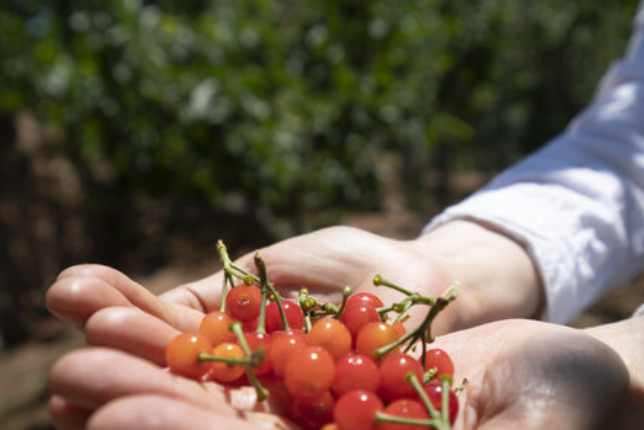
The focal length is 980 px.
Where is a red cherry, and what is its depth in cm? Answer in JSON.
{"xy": [309, 372], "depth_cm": 27.8}
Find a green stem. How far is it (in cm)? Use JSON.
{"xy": [442, 420], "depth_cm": 26.7}
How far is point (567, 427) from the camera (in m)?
0.256
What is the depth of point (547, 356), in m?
0.275
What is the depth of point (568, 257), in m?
0.378
